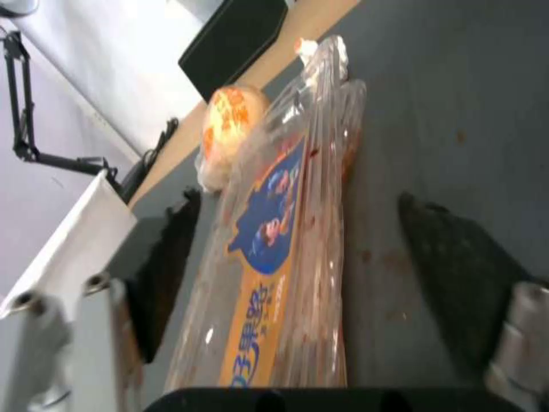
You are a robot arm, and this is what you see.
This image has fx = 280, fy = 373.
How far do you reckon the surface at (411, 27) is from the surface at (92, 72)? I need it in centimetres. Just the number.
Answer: 88.6
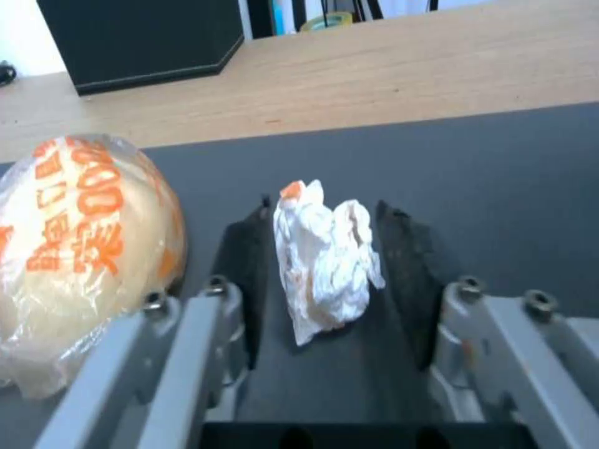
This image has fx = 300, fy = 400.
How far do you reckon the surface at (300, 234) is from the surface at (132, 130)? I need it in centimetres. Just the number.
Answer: 25.4
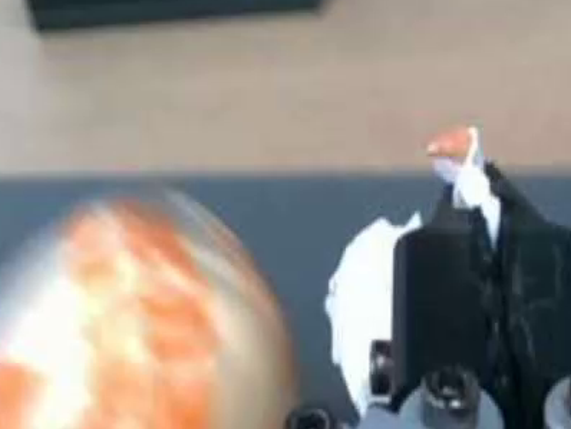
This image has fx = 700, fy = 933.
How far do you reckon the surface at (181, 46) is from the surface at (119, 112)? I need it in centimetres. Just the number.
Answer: 6.3
